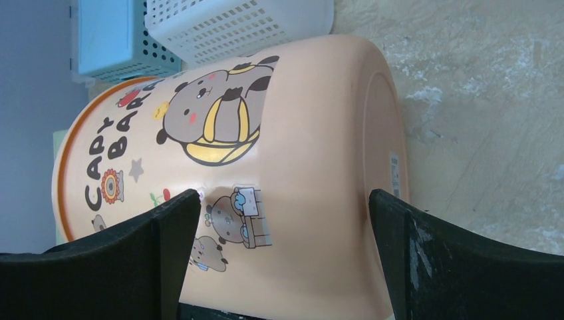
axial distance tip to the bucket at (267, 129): 1.8 cm
